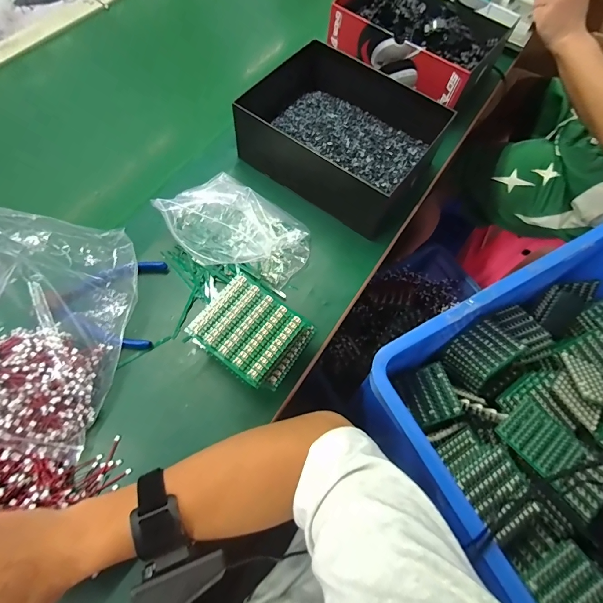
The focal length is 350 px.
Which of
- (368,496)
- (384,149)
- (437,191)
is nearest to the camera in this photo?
(368,496)

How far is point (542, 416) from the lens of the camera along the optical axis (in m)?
0.480

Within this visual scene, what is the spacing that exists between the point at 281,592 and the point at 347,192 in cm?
51.5

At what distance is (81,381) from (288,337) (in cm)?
20.7

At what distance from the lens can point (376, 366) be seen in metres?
0.440

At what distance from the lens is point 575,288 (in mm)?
734

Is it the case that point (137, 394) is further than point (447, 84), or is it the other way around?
point (447, 84)

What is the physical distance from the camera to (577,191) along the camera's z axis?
0.739m

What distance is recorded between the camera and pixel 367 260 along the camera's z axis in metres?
0.459

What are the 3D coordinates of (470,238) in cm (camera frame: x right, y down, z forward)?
(60.8, -22.6, 126.4)

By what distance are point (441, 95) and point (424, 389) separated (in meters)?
0.452

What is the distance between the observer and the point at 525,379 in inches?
22.61

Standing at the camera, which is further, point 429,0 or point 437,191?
point 437,191

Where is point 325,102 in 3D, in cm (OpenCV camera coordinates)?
(3.6, -30.0, 53.1)

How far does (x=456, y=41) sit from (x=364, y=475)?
0.663 m

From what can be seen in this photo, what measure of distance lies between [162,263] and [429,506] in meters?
0.366

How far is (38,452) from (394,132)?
576 mm

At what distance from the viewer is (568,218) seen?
781 millimetres

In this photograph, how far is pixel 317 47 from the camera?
0.517m

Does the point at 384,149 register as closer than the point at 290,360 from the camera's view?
No

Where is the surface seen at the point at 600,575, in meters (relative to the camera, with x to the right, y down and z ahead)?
(0.330, 0.302, 0.389)

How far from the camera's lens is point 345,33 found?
0.560 m

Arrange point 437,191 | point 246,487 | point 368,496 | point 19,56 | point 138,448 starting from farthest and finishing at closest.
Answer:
point 437,191, point 19,56, point 138,448, point 246,487, point 368,496
